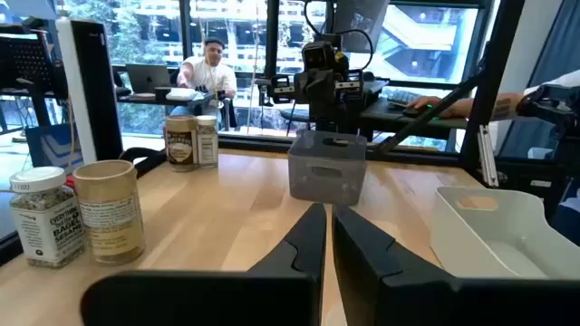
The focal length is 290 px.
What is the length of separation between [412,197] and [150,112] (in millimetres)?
3501

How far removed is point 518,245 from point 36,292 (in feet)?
1.929

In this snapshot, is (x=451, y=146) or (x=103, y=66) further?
(x=103, y=66)

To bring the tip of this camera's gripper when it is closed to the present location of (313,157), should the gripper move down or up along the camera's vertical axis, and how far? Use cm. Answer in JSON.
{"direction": "up", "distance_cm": 3.4}

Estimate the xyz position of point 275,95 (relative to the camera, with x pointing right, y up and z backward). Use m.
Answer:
(-0.034, 0.143, -0.596)

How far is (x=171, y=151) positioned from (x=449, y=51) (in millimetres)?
3519

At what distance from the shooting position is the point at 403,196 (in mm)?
556

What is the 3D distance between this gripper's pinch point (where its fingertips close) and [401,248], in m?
0.043

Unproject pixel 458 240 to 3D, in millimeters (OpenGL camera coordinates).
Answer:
(187, -85, -330)

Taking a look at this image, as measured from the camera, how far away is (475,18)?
3.097m

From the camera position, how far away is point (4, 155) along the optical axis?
2.909 meters

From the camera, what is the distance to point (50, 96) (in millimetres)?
1967

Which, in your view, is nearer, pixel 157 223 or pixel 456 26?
pixel 157 223

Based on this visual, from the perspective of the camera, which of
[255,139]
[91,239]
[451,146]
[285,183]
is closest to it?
[91,239]

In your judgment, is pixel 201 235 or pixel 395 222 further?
pixel 395 222

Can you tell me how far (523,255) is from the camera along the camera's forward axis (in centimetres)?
39.4

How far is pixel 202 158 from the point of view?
0.622 meters

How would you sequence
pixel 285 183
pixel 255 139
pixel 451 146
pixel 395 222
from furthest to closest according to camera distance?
pixel 451 146 > pixel 255 139 > pixel 285 183 > pixel 395 222

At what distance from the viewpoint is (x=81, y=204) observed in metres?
0.311

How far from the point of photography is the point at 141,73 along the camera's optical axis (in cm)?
216.1

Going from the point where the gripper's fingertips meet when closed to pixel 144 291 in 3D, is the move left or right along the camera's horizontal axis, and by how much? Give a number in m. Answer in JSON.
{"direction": "left", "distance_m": 0.028}

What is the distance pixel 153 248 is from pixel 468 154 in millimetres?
710

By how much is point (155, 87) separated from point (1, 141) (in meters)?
2.276

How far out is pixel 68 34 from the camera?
1.109 m

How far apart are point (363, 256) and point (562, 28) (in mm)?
3132

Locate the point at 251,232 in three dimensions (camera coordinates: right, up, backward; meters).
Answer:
(-0.059, -0.094, -0.417)

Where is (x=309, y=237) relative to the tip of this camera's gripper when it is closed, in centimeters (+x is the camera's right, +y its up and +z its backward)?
(-0.6, 0.1, 3.4)
